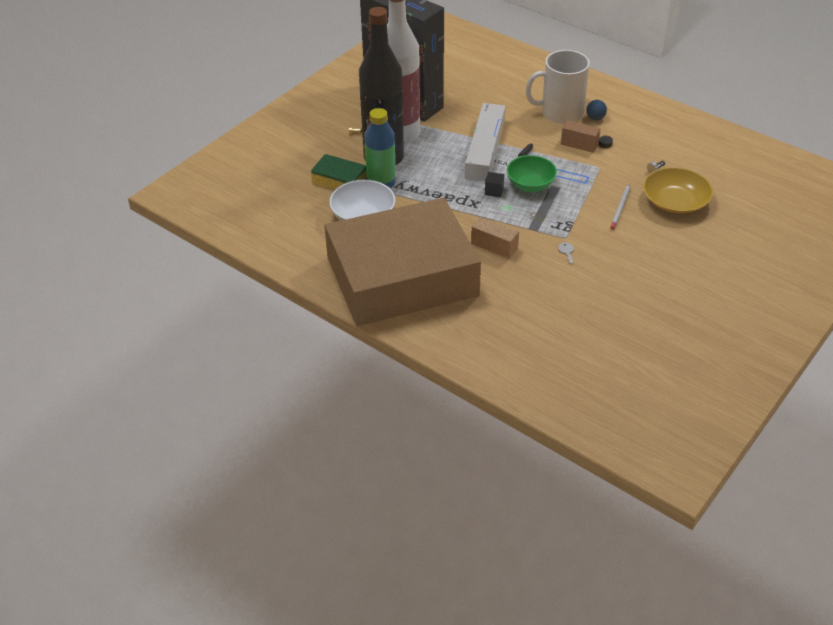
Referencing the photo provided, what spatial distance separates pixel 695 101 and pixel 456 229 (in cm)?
222.5

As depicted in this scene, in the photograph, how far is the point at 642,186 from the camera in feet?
6.551

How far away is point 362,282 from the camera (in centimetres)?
171.6

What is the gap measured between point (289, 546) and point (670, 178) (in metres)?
1.209

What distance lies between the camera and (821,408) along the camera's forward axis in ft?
9.188

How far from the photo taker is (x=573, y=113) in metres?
2.122

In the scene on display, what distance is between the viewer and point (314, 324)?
303.3 cm

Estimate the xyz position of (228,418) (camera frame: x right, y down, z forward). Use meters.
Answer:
(-0.478, 0.270, 2.800)

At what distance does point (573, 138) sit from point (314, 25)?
2307mm

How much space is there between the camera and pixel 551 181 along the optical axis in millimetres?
1960

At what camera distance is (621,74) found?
12.742ft

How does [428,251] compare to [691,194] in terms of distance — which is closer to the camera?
[428,251]

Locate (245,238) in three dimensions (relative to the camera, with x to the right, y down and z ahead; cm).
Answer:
(-29.6, -12.9, 190.9)

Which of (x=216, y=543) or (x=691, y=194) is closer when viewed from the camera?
(x=691, y=194)

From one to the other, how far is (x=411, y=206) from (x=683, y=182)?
0.513m

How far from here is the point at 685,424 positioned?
1.608 meters

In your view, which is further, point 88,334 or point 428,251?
point 88,334

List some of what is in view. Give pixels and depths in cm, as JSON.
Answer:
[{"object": "sponge", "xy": [337, 172], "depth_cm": 198.7}, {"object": "key", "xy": [567, 250], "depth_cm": 187.2}]
